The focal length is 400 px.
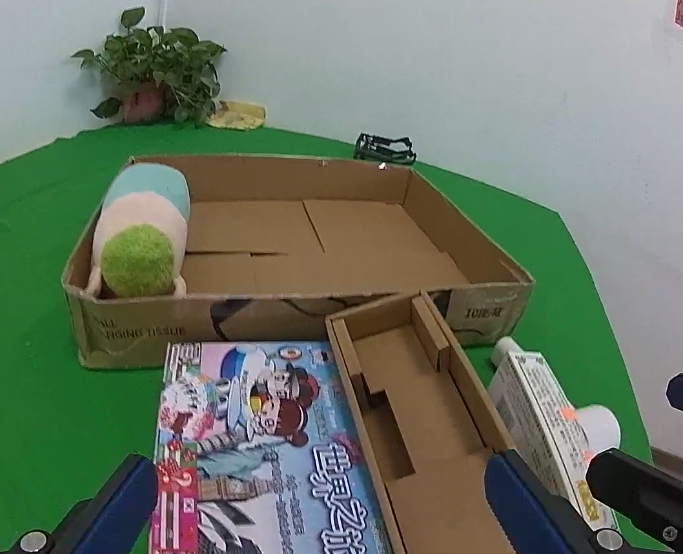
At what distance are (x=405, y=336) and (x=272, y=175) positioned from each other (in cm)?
37.2

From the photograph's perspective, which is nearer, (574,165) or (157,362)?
(157,362)

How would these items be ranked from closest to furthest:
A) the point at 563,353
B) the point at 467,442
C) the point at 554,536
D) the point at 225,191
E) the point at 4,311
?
the point at 554,536 → the point at 467,442 → the point at 4,311 → the point at 563,353 → the point at 225,191

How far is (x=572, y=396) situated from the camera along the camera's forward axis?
1.119 ft

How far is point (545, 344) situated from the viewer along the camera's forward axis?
1.342ft

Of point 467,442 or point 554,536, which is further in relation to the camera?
point 467,442

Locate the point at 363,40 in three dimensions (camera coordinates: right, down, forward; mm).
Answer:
(66, -650, 947)

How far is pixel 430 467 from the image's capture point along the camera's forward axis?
212 mm

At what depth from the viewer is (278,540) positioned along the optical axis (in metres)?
0.163

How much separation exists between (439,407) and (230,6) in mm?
1246

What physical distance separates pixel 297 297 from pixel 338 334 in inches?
1.61

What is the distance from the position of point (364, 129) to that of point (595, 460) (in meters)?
1.077

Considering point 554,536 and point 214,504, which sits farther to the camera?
point 214,504

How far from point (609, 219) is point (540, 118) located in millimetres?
343

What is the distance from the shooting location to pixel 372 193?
0.634 meters

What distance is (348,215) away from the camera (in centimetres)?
57.7

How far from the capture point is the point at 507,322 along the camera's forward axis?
1.239ft

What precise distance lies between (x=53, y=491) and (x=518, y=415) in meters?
0.345

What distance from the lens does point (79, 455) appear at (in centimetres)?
20.7

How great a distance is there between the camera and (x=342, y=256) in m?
0.472

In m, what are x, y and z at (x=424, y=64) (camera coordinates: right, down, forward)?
(0.221, -0.571, 0.932)

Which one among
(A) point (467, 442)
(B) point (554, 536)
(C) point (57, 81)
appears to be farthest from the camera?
(C) point (57, 81)

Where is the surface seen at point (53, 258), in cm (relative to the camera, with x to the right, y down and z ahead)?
(-35.2, -3.8, 39.9)
